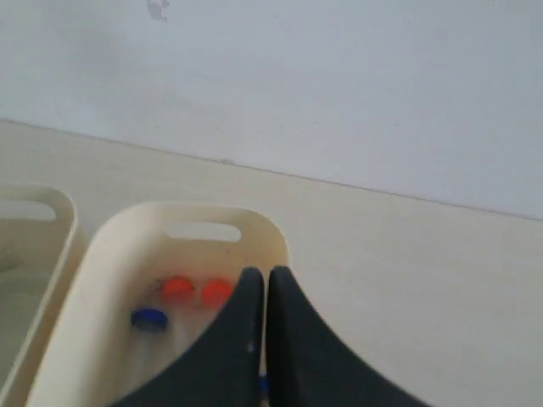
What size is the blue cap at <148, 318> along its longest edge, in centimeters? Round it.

I'd guess 4 cm.

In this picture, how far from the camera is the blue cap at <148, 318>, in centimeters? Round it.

About 45 cm.

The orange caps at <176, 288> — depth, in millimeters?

Maybe 481 mm.

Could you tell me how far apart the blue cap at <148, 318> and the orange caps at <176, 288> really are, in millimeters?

45 mm

